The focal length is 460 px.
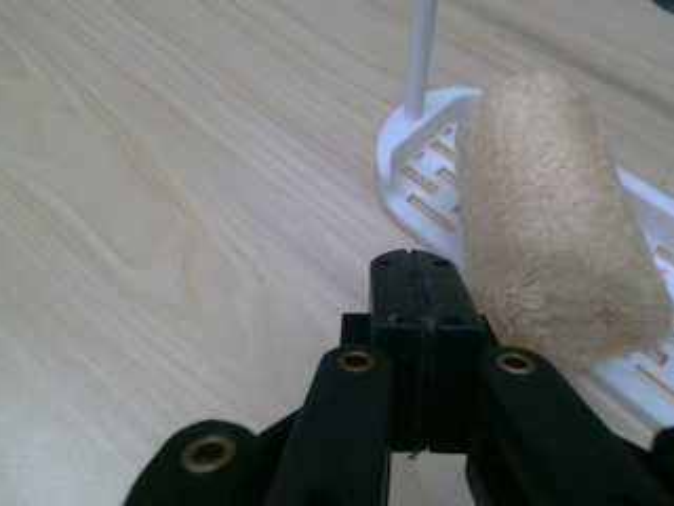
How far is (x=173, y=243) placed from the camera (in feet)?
0.568

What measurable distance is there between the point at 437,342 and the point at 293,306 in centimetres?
8.7

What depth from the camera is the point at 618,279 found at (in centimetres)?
11.0

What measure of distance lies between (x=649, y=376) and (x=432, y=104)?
121mm

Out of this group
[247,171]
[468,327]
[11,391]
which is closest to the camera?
[468,327]

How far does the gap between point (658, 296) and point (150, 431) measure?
0.148 metres

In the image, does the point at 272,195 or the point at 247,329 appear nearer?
the point at 247,329

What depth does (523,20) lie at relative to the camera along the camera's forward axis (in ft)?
0.724

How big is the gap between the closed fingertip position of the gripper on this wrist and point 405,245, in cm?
5.7

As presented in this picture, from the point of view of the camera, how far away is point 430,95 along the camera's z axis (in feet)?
0.583

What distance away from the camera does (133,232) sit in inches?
6.95

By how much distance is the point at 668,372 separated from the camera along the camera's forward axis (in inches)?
5.42

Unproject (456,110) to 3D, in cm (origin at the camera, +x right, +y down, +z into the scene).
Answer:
(4.9, -5.8, 18.4)

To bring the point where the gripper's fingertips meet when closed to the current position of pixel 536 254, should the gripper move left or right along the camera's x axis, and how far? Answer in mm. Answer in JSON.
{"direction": "right", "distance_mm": 37}

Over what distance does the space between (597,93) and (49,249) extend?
9.19 inches

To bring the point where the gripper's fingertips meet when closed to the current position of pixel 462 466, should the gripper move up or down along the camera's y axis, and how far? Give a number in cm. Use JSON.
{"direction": "down", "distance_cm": 5.4}

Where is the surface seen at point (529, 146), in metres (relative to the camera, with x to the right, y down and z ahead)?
(0.054, -0.030, 0.126)

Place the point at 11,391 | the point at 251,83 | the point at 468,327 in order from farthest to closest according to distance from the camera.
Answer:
the point at 251,83
the point at 11,391
the point at 468,327

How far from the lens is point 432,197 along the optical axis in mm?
173

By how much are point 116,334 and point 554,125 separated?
0.153m

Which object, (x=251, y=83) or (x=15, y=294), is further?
(x=251, y=83)

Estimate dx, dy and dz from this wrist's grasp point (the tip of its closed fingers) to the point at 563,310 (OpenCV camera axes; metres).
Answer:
(0.045, 0.007, 0.006)

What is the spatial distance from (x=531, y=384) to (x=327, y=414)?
30 millimetres

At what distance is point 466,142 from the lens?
14.3cm

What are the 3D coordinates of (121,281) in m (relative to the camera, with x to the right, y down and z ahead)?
(-0.077, 0.010, 0.167)

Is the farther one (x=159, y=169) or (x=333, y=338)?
(x=159, y=169)

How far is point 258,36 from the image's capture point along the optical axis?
22.6 cm
